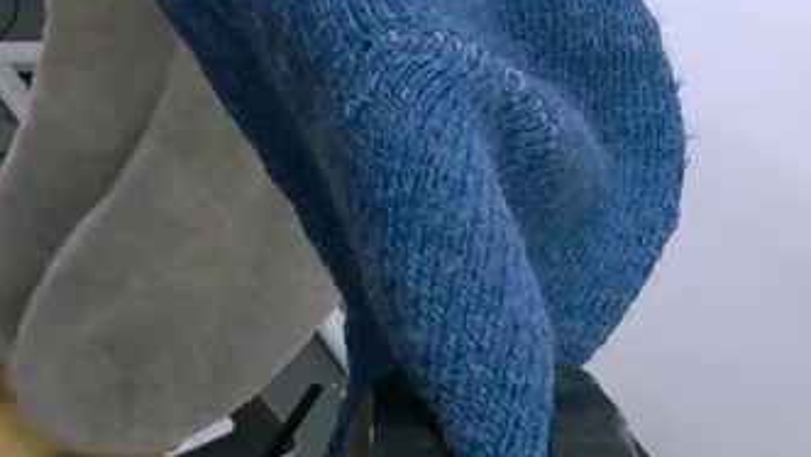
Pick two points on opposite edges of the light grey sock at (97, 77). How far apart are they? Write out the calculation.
True span ≈ 3.0 cm
Edges: (41, 61), (159, 95)
Span in the image = sqrt((159 - 41)^2 + (95 - 61)^2) = 123 px
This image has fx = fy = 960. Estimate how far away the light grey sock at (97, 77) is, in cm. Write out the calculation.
Distance = focal length * true span / span in the image = 960 * 3.0 / 123 = 23.4 cm
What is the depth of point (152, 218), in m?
0.234
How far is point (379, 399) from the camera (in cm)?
7.6
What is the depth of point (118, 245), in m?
0.240
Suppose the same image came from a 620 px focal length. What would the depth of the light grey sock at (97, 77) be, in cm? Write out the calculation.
Distance = focal length * true span / span in the image = 620 * 3.0 / 123 = 15.1 cm
